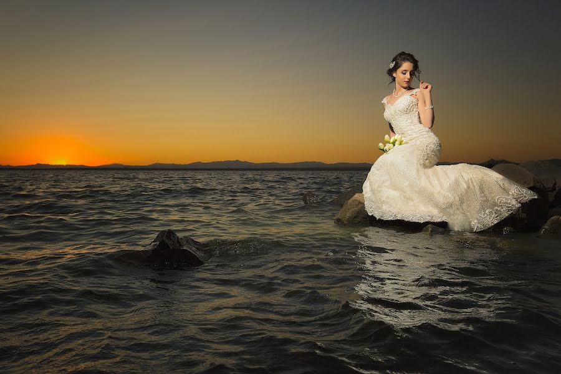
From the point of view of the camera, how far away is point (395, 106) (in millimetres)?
9031

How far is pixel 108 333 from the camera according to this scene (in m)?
3.28

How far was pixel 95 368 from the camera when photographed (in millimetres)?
2678

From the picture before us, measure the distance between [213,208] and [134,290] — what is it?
31.5 feet

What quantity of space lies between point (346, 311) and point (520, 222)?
6.50 metres

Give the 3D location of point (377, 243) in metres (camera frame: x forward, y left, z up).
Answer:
(7.07, -1.89, -1.10)

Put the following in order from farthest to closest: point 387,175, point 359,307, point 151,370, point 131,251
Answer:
1. point 387,175
2. point 131,251
3. point 359,307
4. point 151,370

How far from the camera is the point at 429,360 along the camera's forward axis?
2691mm

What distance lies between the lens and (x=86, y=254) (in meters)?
6.41

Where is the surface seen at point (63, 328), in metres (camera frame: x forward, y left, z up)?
(3.39, 2.03, -1.32)

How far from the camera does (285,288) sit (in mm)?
4516

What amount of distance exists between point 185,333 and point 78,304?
1592 mm

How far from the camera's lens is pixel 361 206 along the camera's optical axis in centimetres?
961

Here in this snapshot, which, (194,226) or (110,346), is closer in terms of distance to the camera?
(110,346)

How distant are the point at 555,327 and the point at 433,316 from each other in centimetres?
100

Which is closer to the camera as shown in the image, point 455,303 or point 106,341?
point 106,341

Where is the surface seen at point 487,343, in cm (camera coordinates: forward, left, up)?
(293, -166, -126)

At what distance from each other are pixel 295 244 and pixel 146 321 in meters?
3.99

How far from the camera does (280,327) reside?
333 centimetres

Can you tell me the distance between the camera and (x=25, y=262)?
5.89 meters

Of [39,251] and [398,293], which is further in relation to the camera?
[39,251]

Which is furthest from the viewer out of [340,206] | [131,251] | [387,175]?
[340,206]

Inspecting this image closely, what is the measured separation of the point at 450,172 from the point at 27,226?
1069cm
